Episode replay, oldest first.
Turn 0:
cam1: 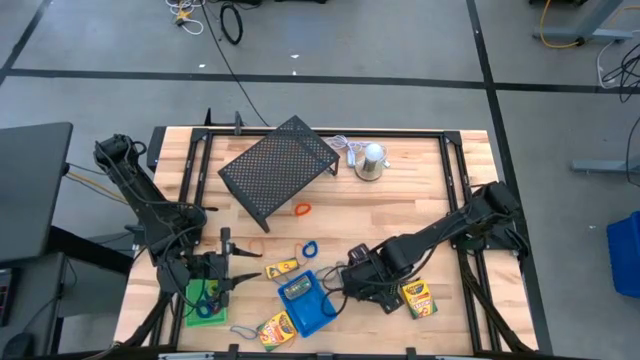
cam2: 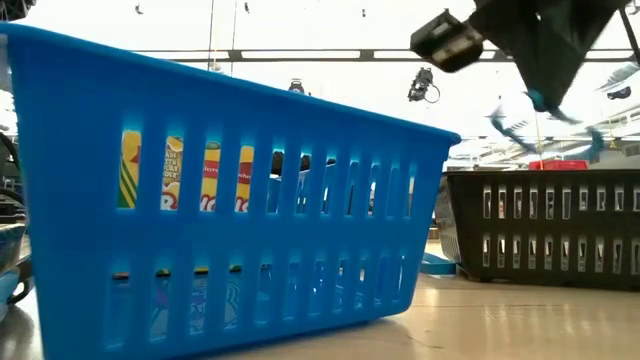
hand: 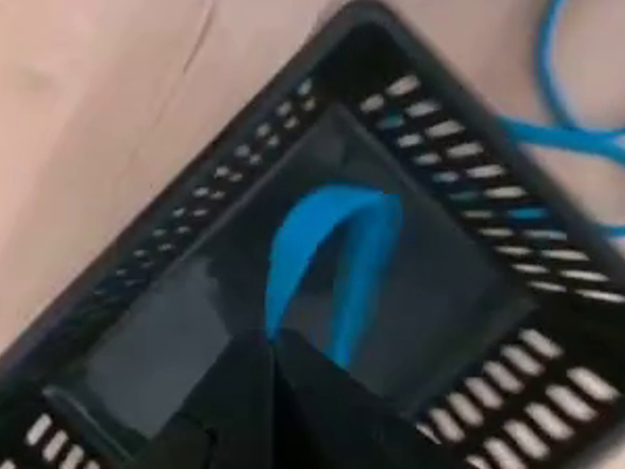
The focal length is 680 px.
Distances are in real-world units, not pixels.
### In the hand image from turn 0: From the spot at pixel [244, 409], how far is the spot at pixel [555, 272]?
about 12.5 cm

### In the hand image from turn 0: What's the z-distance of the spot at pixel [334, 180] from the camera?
about 19.9 cm

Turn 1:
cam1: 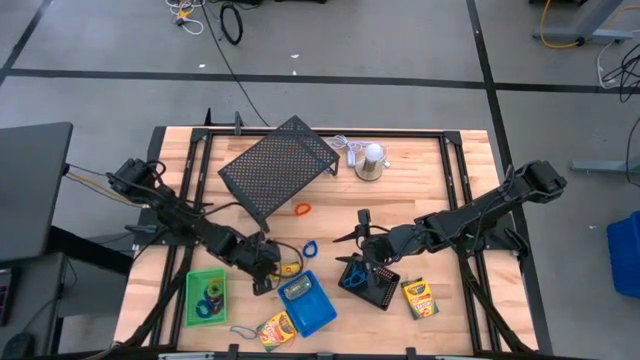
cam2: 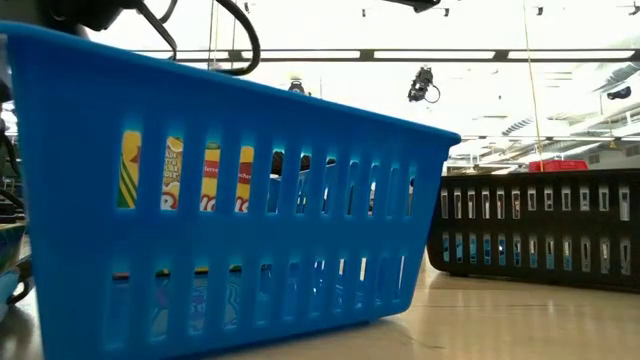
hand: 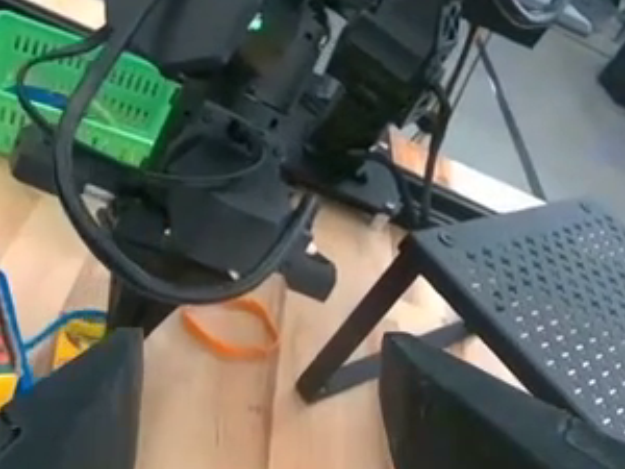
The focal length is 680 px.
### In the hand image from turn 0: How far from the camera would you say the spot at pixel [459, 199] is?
about 19.0 cm

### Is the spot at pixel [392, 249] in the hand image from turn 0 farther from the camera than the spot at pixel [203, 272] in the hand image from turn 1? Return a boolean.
false

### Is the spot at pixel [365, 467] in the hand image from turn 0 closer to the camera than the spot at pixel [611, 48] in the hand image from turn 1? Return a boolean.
true

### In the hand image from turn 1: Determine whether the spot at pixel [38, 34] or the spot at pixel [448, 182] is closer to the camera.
the spot at pixel [38, 34]

